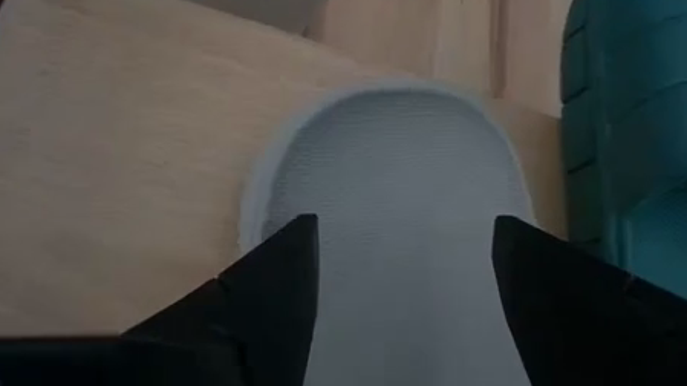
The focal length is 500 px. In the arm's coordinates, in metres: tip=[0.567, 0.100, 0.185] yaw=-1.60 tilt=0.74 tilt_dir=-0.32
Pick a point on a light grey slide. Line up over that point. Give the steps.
Light grey slide: at (398, 204)
Spot straight below the gripper: (372, 262)
Gap right in the image ~ 0.008 m
Gap up in the image ~ 0.016 m
Image right, in the arm's axes = (cos(yaw), sin(yaw)) = (cos(-1.60), sin(-1.60)) = (-0.029, -1.000)
Image up, in the arm's axes = (-sin(yaw), cos(yaw)) = (1.000, -0.029)
Move = gap right * image right + gap up * image up = 0.008 * (-0.029, -1.000) + 0.016 * (1.000, -0.029) = (0.016, -0.008) m
New position = tip + move = (0.567, 0.100) + (0.016, -0.008) = (0.583, 0.092) m
Distance to move = sqrt(0.016**2 + (-0.008)**2) = 0.018 m
Lined up to begin with (within 0.02 m)? 0.018 < 0.02, so yes
